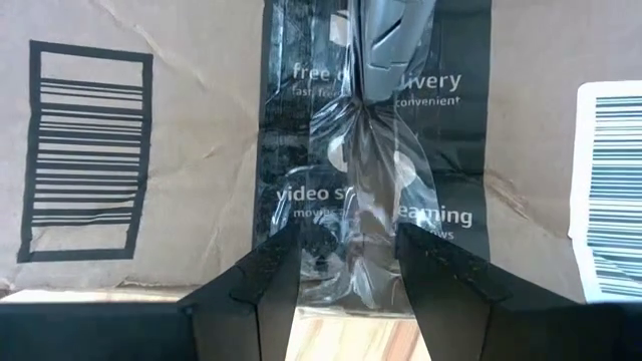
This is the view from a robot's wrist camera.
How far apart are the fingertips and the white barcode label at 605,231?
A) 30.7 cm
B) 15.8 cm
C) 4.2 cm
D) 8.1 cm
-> D
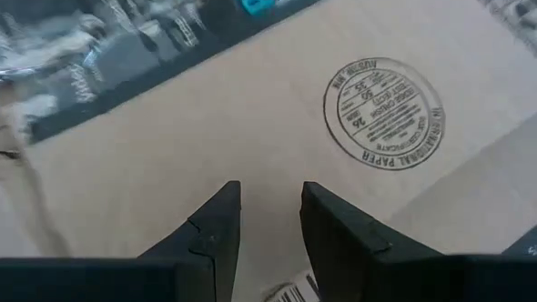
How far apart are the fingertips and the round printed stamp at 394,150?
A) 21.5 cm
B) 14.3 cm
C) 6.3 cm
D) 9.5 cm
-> C
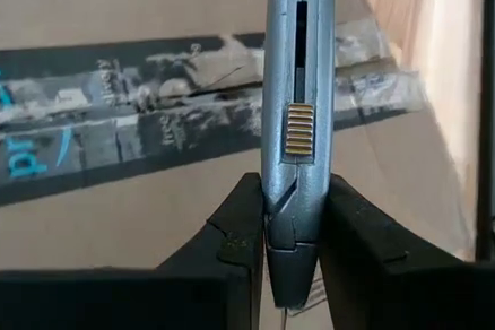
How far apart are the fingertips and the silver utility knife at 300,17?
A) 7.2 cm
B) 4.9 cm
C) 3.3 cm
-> B
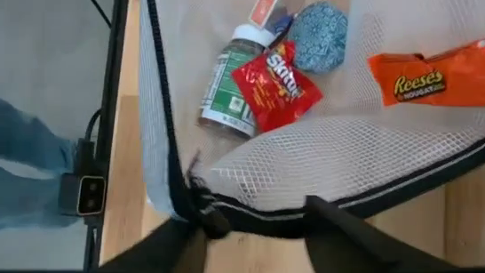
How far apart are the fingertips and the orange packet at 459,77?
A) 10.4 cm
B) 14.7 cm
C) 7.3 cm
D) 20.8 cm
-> B
